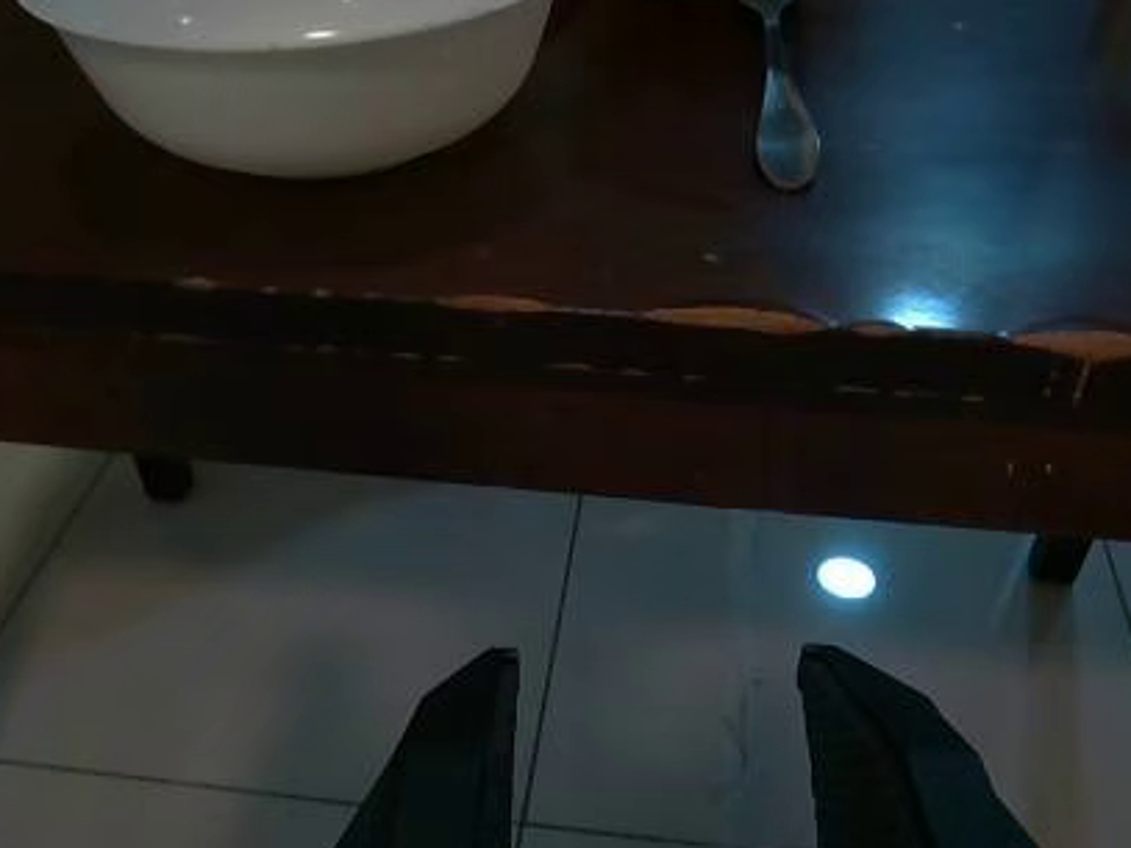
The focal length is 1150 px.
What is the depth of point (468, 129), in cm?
29.2
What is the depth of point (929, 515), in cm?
25.8
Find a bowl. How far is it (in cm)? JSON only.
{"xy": [295, 18], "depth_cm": 35.6}
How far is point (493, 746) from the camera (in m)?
0.092
